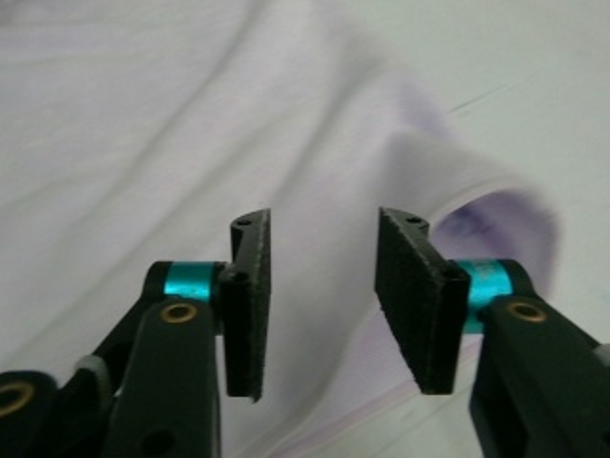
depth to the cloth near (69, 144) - 0.206 meters.
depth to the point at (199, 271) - 0.080 meters.
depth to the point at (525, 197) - 0.199 meters.
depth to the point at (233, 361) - 0.077 meters.
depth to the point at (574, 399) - 0.053 meters.
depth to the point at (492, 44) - 0.265 meters.
